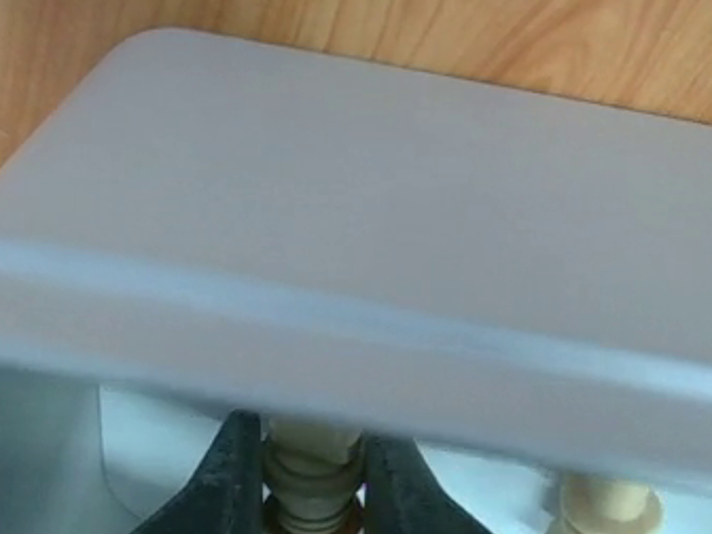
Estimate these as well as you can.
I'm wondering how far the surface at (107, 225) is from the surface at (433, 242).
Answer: 0.029 meters
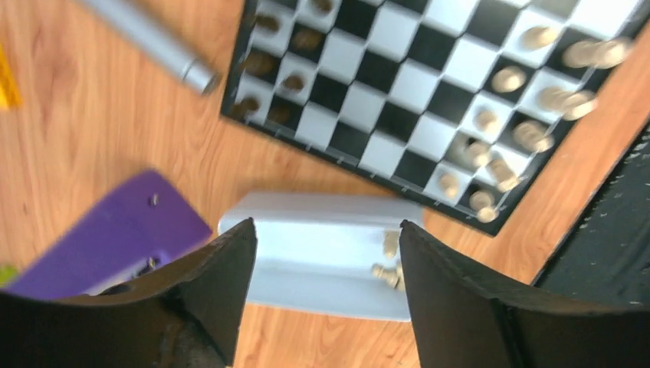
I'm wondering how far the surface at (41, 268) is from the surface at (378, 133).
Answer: 0.292 meters
